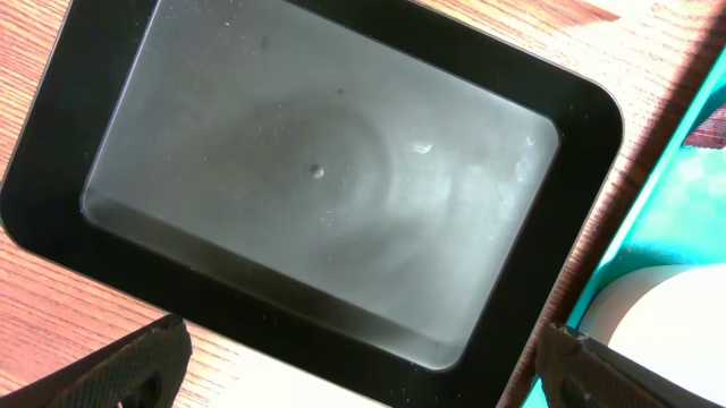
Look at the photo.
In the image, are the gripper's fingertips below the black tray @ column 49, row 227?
Yes.
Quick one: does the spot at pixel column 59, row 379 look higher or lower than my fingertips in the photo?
In the photo, the spot at pixel column 59, row 379 appears lower than the fingertips.
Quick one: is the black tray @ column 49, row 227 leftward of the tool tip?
yes
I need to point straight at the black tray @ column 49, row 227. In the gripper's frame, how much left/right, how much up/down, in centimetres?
It's 17.3 centimetres left and 2.7 centimetres down.
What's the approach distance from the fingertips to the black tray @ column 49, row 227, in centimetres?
About 10.4 centimetres, forward only.
